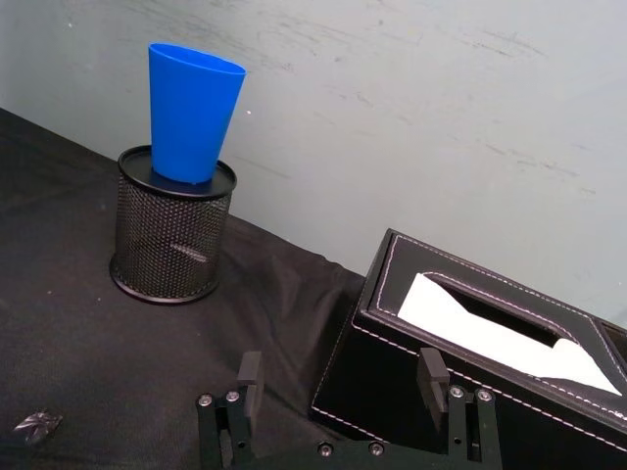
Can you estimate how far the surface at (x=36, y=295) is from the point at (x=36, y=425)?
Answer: 0.10 metres.
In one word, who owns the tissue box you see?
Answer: Unknown
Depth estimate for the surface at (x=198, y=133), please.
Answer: 0.25 metres.
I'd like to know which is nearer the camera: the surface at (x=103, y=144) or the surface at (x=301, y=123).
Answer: The surface at (x=301, y=123).
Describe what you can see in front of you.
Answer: A blue cup stands on an upside-down-looking black mesh holder beside a black tissue box with white stitching, on a dark cloth against a pale wall, with a gripper at the bottom edge.
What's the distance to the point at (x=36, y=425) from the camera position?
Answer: 0.20 metres.
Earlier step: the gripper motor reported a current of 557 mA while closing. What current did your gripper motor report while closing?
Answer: 557 mA
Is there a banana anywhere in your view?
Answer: No, there is no banana in view.
